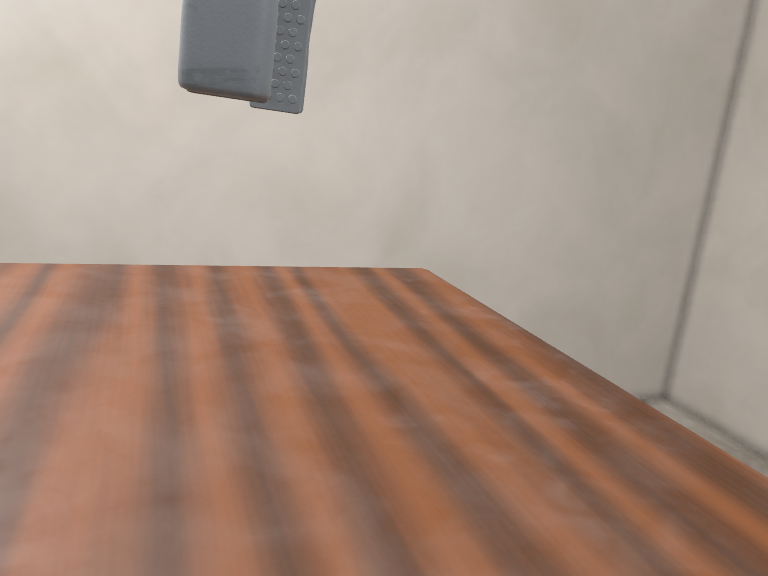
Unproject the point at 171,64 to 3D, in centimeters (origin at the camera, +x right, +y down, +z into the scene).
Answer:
(-51.6, -54.3, 153.7)

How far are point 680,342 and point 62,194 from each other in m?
2.094

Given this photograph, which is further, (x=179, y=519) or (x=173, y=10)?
(x=173, y=10)

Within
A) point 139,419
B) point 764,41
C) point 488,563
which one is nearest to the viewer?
point 488,563

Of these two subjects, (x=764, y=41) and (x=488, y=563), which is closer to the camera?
(x=488, y=563)

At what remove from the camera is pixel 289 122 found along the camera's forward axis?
1.669 metres

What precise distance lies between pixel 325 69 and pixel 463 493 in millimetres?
1544

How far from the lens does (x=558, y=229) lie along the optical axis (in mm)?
2051

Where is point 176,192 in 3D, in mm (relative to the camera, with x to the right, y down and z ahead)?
(-531, -244, 1621)

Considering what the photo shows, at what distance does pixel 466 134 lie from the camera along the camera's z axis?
6.071 feet

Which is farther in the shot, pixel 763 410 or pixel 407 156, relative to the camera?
pixel 763 410

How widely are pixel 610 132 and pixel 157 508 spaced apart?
79.89 inches

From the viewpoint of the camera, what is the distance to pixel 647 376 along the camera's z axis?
7.762ft

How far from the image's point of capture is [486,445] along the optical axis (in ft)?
1.079

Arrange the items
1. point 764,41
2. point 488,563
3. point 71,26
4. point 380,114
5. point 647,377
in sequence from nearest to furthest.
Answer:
1. point 488,563
2. point 71,26
3. point 380,114
4. point 764,41
5. point 647,377

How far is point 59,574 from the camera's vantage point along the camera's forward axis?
0.213 meters

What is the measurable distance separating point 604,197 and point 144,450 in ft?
6.581

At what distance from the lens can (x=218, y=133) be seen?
1616mm

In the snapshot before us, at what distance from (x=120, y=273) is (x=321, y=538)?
0.413m

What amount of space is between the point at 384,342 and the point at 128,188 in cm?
131.4

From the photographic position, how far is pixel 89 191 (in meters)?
1.551

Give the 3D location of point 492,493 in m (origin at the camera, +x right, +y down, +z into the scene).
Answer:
(0.049, 0.093, 0.286)

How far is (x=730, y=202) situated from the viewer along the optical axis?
2150 mm
